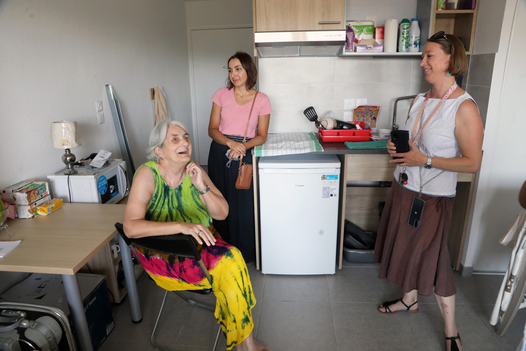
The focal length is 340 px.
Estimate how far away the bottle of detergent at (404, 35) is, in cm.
245.3
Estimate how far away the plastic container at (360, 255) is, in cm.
254.1
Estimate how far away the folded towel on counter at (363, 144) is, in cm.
221.9
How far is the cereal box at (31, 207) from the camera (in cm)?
170.7
